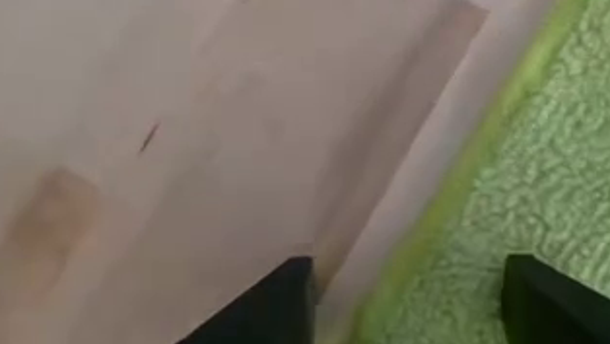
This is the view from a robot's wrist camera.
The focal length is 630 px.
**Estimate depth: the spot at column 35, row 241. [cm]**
11.5cm.

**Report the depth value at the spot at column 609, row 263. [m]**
0.106m.

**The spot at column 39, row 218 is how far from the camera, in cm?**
11.6cm.

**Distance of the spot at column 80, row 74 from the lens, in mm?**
121mm.

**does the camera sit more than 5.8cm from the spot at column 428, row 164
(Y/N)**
Y.

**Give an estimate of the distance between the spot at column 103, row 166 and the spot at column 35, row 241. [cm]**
1.8cm.

